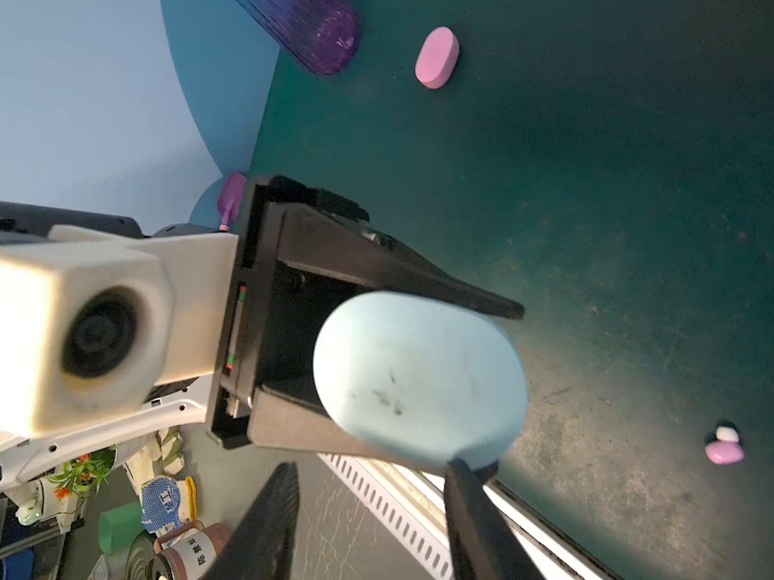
Prompt: Would the gripper have to move left or right to meet the pink charging case at (436, 62)? Reply in plain English.
Response: Confirmed: right.

Prompt: How far is the pink charging case at (436, 62) from me, looking through this camera? Reply in plain English.
Response: Close to 42.7 centimeters.

Prompt: on the wrist cam picture how far up or down is the pink charging case at (436, 62) from where the fingers aim
Reply in plain English.
Response: Target offset 10.6 centimeters up.

